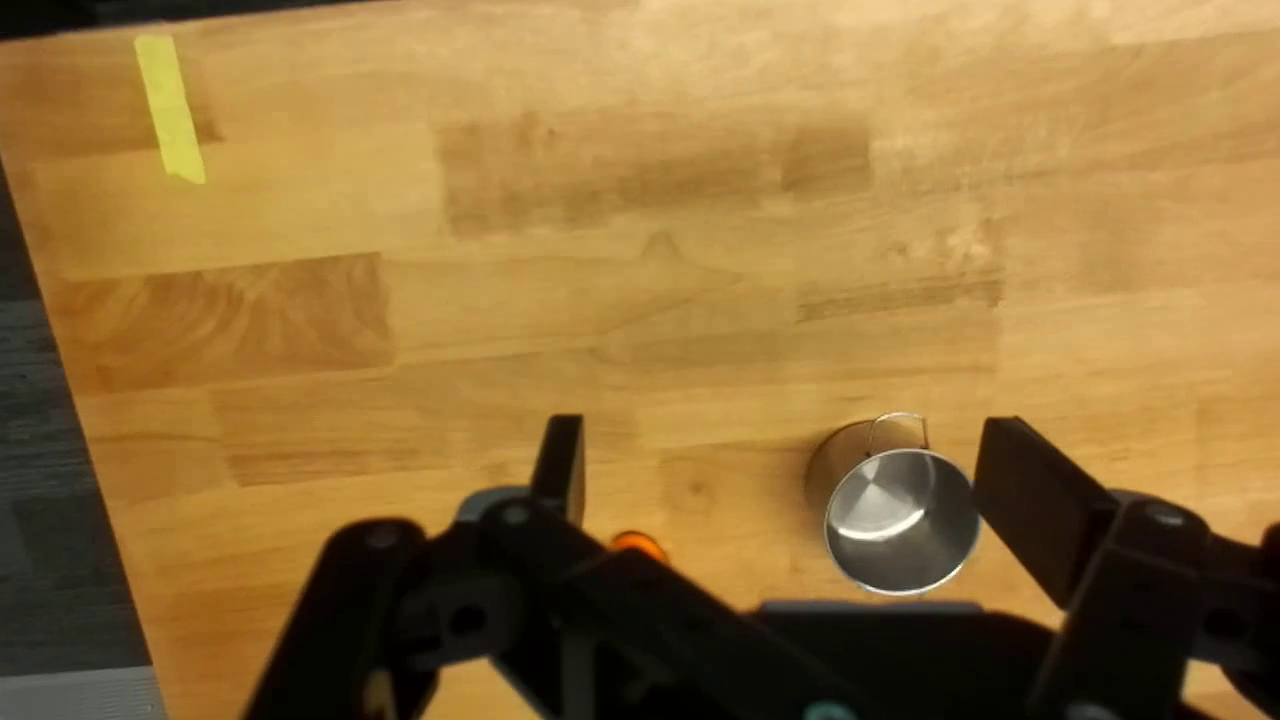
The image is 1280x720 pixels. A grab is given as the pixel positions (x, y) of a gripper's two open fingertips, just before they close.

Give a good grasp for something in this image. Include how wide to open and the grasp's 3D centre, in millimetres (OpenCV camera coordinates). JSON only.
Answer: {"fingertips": [[823, 423], [863, 478]], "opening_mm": 46, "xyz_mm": [129, 56, 469]}

